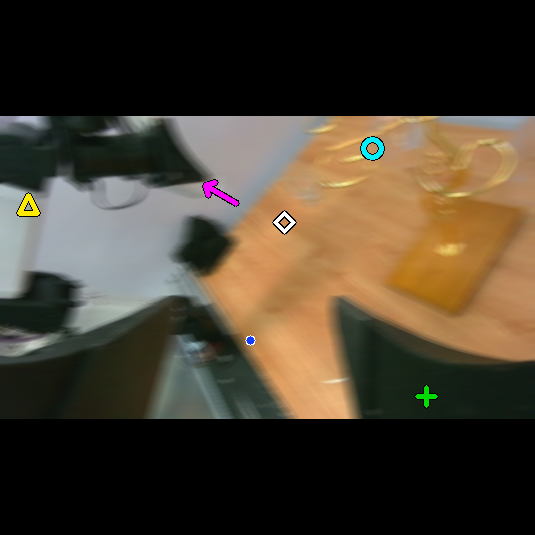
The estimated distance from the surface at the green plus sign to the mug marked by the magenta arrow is 50.6 cm.
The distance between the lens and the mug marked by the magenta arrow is 51.1 cm.
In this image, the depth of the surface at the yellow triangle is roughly 34.7 cm.
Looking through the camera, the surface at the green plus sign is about 6.3 cm away.
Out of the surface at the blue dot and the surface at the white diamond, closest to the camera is the surface at the blue dot.
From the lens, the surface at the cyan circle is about 70.7 cm away.
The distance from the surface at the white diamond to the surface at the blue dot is 33.3 cm.
